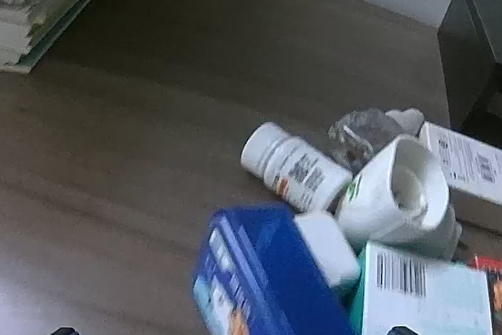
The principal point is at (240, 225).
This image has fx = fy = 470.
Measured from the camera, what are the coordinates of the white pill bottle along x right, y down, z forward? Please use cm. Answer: 3.2, -3.2, 25.0
